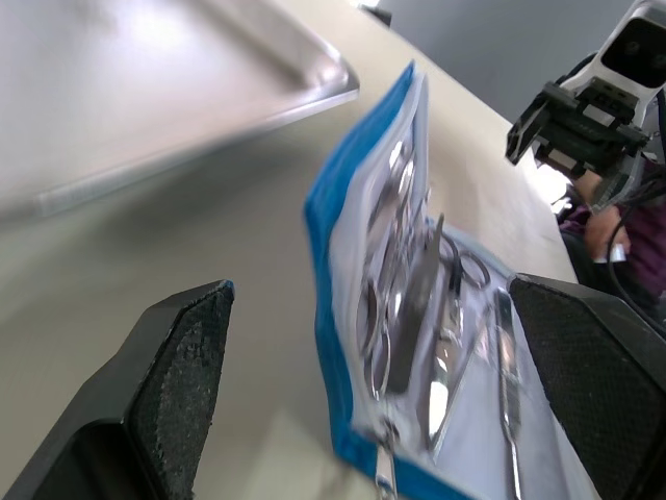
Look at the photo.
Tell me the distance from the viewpoint to pixel <532, 283>.
Close to 9.3 centimeters.
Can you see whether pixel <224, 326> or pixel <405, 366> is farther from the camera?
Pixel <405, 366>, by depth.
Give me the range from the camera to pixel <486, 366>.
I'd estimate 18.4 centimeters.
